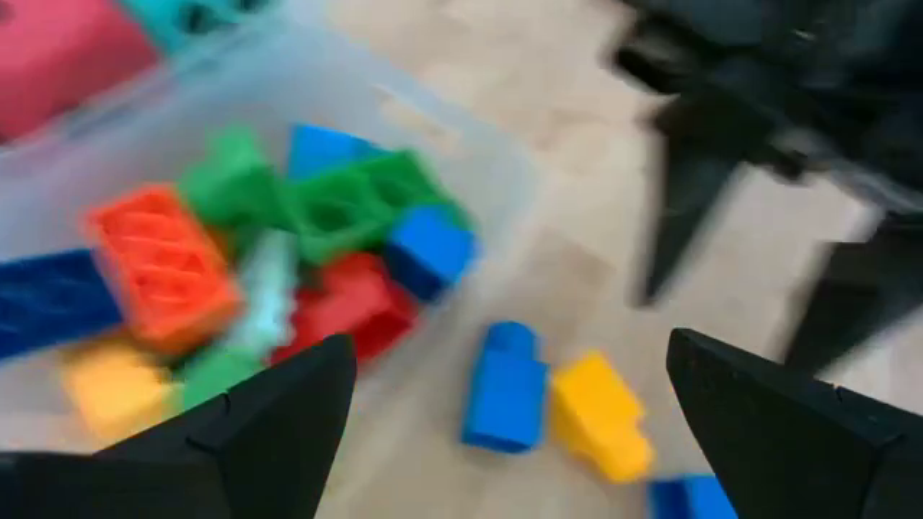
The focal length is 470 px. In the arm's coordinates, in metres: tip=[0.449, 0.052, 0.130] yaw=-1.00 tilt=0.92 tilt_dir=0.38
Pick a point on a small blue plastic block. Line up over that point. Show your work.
Small blue plastic block: at (59, 307)
Where the gripper would land: (422, 449)
Gap right in the image: about -0.138 m
Gap up in the image: about 0.031 m
Image right, in the arm's axes = (cos(yaw), sin(yaw)) = (cos(-1.00), sin(-1.00)) = (0.540, -0.841)
Image up, in the arm's axes = (-sin(yaw), cos(yaw)) = (0.841, 0.540)
Move = gap right * image right + gap up * image up = -0.138 * (0.540, -0.841) + 0.031 * (0.841, 0.540) = (-0.048, 0.133) m
Goal = tip + move = (0.449, 0.052) + (-0.048, 0.133) = (0.401, 0.185) m
Distance to move = sqrt((-0.048)^2 + 0.133^2) = 0.141 m
Already lined up (within 0.02 m)? 0.141 >= 0.02, so no
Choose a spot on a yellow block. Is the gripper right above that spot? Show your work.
Yellow block: at (597, 410)
Where the gripper would land: (422, 449)
Gap right in the image: about 0.077 m
Gap up in the image: about 0.015 m
Image right, in the arm's axes = (cos(yaw), sin(yaw)) = (cos(-1.00), sin(-1.00)) = (0.540, -0.841)
Image up, in the arm's axes = (-sin(yaw), cos(yaw)) = (0.841, 0.540)
Move = gap right * image right + gap up * image up = 0.077 * (0.540, -0.841) + 0.015 * (0.841, 0.540) = (0.054, -0.057) m
Goal = tip + move = (0.449, 0.052) + (0.054, -0.057) = (0.503, -0.005) m
Distance to move = sqrt(0.054^2 + (-0.057)^2) = 0.079 m
Lined up (within 0.02 m)? 0.079 >= 0.02, so no
